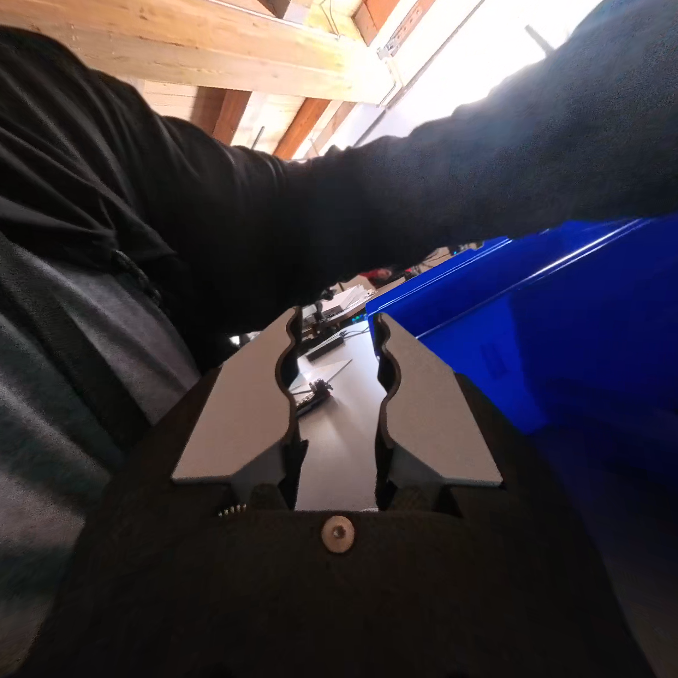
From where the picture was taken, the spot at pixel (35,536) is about 12.1 cm away.
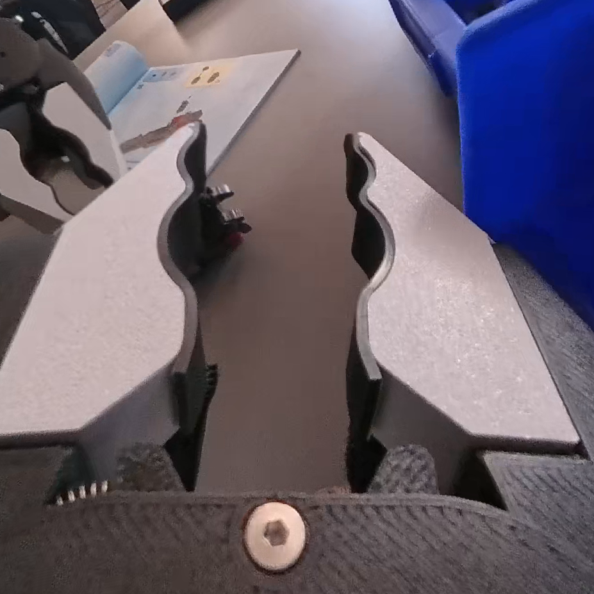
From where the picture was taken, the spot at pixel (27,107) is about 28.4 cm away.
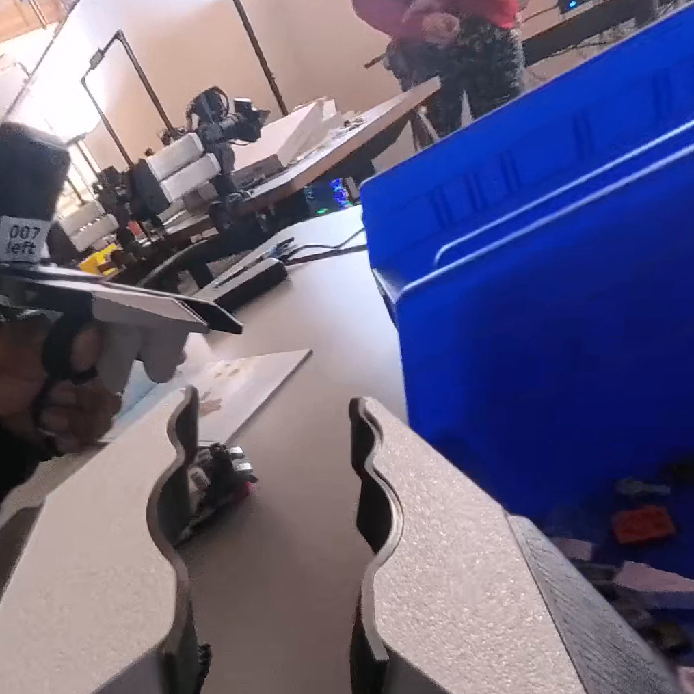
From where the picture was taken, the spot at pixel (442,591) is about 7.7 cm away.
